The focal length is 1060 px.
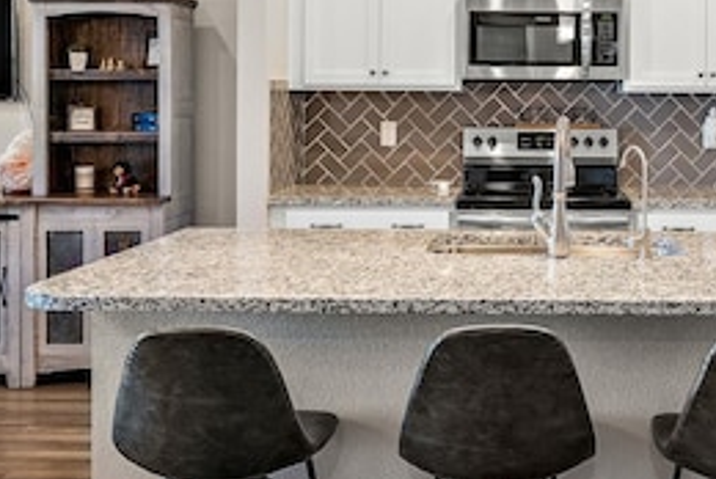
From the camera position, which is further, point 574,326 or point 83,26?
point 83,26

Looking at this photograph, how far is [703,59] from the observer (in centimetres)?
481

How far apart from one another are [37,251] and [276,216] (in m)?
1.24

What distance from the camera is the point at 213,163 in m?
5.75

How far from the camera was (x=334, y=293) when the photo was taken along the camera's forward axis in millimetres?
2395

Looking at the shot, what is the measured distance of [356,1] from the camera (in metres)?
5.04

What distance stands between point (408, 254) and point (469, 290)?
2.08 feet

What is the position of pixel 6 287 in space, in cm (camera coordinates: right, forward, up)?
(-163, 538, -21)

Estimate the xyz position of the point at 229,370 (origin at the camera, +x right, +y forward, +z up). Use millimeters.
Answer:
(-252, 2269, -262)

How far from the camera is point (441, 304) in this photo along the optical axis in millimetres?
2332

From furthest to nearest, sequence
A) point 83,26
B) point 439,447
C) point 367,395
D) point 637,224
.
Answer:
point 83,26 → point 637,224 → point 367,395 → point 439,447

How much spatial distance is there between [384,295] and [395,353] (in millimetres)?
356

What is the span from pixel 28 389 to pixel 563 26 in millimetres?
3043

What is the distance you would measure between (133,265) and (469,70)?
2474mm

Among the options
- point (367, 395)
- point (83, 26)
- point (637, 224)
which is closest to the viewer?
point (367, 395)

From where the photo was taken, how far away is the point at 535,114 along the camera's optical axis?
530 centimetres

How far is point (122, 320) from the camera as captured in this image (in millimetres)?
2736

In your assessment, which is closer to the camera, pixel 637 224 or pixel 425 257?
pixel 425 257

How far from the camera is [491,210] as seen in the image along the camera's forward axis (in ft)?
15.6

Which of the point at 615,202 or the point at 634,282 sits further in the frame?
the point at 615,202

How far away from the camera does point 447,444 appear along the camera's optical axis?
7.33 feet

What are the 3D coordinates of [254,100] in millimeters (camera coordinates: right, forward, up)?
(-446, 4785, 622)

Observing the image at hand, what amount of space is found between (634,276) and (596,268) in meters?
0.18
